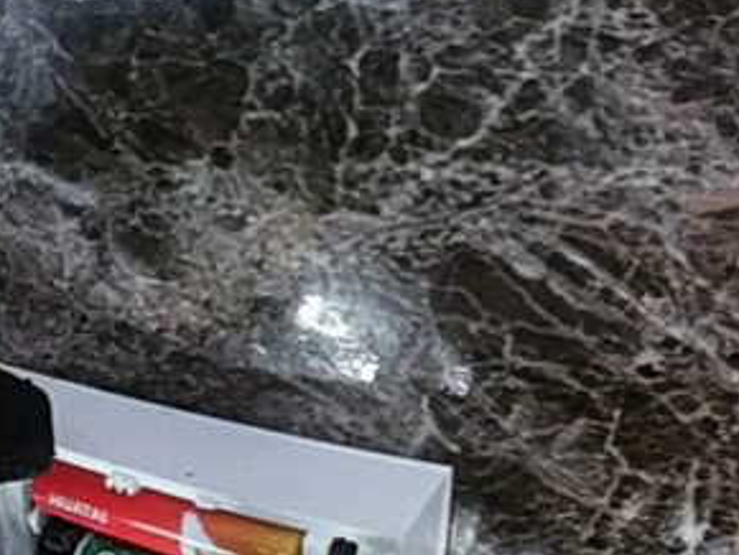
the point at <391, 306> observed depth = 11.5 centimetres
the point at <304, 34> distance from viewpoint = 11.0 centimetres
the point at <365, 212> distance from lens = 11.3 centimetres
